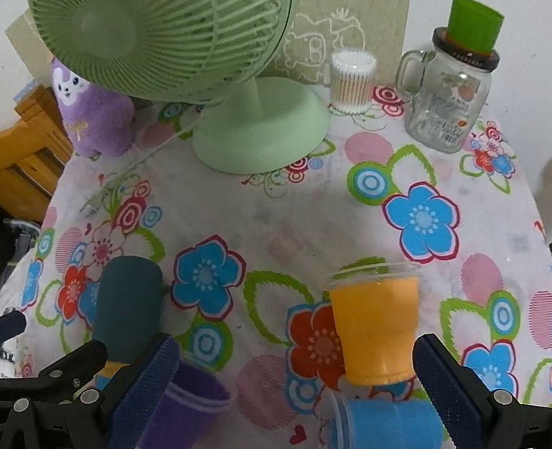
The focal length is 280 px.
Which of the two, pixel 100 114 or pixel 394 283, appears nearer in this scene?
pixel 394 283

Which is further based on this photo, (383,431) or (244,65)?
(244,65)

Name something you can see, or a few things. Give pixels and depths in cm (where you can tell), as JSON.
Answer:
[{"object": "blue cup", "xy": [382, 437], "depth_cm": 12.6}, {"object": "green desk fan", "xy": [252, 124], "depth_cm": 32.3}, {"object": "orange cup", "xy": [372, 323], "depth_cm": 16.9}, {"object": "cotton swab tub", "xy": [351, 81], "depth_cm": 30.2}, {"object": "green lid", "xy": [475, 24]}]

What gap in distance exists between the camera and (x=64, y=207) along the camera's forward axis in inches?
13.88

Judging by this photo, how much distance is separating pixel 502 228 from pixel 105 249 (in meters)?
0.466

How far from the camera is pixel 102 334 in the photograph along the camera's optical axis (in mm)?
195

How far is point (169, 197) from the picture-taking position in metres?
0.320

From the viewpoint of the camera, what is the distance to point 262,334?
23.1 centimetres

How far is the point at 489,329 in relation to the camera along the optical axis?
0.645 ft

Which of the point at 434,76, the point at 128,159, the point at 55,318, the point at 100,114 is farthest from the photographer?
the point at 128,159

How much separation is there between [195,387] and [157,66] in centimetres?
22.9

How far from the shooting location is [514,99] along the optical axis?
330 mm

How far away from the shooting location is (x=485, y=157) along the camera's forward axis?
291mm

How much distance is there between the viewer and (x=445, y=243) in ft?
0.804

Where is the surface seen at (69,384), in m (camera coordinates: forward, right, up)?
(0.095, -0.105, -0.074)

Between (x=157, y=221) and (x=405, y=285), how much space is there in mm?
266

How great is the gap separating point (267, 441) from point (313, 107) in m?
0.363

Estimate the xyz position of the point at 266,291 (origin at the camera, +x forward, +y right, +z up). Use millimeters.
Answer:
(249, -9, -60)
